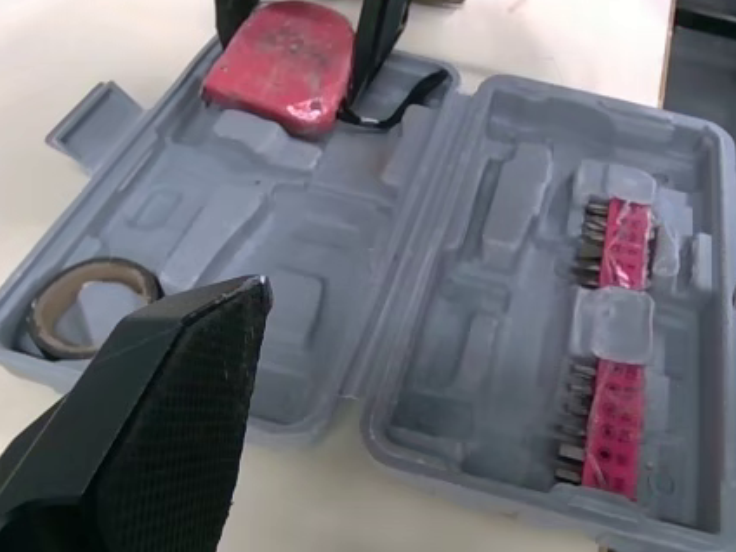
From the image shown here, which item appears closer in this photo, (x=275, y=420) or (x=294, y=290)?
(x=275, y=420)

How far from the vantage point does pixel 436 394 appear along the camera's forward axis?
22.6 cm

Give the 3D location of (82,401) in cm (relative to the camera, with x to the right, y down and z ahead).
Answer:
(-2.7, 1.2, 6.9)

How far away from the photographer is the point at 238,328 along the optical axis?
9.3cm

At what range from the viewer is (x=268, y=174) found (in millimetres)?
293

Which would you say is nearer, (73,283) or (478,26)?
(73,283)

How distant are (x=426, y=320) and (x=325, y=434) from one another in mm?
53

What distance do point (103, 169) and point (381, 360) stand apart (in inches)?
5.44

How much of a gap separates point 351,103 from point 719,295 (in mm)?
178

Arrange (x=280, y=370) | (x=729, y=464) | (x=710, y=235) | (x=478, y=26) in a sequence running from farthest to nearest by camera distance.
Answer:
1. (x=478, y=26)
2. (x=710, y=235)
3. (x=280, y=370)
4. (x=729, y=464)

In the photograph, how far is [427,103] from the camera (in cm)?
31.8

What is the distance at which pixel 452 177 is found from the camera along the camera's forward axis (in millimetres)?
275

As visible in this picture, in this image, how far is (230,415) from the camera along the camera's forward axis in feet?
0.29

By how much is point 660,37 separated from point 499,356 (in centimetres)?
24.7

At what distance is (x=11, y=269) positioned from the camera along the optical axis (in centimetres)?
26.9

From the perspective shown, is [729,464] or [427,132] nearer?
[729,464]

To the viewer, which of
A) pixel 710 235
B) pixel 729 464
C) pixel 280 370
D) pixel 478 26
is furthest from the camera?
pixel 478 26

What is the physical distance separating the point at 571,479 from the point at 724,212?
143 millimetres

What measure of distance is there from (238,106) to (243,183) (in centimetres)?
3.9

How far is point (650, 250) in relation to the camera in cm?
25.7

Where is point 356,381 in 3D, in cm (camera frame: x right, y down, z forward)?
(-0.3, 3.3, 22.1)

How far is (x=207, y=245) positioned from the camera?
266 mm

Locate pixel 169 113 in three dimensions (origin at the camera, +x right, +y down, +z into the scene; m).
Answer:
(-0.085, -0.071, 0.300)
